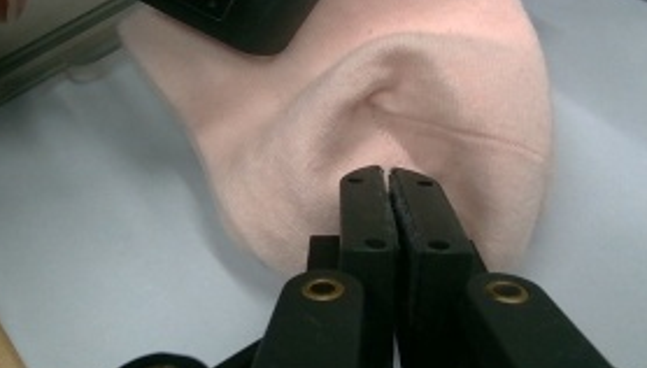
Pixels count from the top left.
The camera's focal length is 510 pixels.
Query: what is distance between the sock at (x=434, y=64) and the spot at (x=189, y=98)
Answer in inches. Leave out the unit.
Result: 2.3
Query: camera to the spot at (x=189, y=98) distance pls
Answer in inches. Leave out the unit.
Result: 4.7
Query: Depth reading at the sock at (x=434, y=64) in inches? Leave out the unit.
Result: 3.6
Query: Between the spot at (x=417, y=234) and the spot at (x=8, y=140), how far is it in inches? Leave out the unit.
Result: 5.5
